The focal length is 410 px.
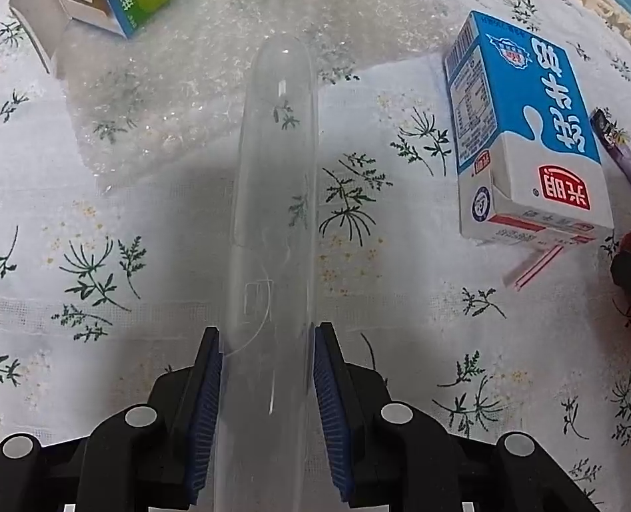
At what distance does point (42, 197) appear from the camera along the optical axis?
146 millimetres

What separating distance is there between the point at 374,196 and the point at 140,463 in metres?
0.137

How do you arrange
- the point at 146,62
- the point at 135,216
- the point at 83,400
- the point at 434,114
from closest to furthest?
the point at 83,400 → the point at 135,216 → the point at 146,62 → the point at 434,114

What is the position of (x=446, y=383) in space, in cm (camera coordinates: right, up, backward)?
(5.3, -5.1, -15.4)

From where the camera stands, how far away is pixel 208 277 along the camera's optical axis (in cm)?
15.0

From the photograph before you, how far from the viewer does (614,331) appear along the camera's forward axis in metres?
0.180

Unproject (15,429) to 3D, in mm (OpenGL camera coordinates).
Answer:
(-113, -69, -117)

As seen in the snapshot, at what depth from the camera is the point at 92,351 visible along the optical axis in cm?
13.3

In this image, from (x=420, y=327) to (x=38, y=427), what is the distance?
0.509 ft

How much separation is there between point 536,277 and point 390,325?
8.2 centimetres

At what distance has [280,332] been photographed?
121 millimetres

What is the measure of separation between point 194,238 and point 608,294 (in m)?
0.215

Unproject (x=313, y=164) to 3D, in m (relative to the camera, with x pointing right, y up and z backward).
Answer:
(0.000, 0.032, -0.142)

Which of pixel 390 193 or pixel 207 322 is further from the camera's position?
pixel 390 193

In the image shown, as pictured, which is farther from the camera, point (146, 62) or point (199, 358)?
point (146, 62)

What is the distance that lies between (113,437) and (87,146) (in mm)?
138

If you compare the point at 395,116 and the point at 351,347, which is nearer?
the point at 351,347

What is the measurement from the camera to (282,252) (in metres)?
0.127

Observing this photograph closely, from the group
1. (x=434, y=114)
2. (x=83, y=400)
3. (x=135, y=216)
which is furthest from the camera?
(x=434, y=114)

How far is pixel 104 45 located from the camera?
0.173 metres

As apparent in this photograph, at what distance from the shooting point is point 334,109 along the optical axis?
18.3 centimetres

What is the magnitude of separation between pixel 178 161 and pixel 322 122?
66 millimetres

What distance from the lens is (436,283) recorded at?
16.6 cm
